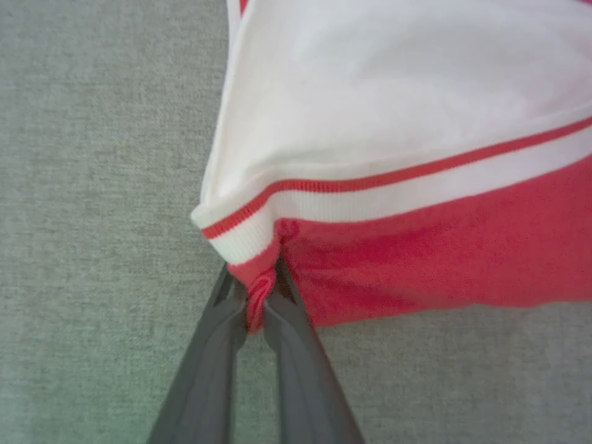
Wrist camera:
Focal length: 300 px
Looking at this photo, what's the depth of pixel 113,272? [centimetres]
8.8
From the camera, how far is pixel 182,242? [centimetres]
9.2
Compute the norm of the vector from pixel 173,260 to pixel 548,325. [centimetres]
12.6
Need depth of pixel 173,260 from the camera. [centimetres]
9.1
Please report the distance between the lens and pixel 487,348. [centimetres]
10.4
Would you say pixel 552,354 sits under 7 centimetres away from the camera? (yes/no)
No.
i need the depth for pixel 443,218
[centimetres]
10.5
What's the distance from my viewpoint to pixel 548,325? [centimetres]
10.7
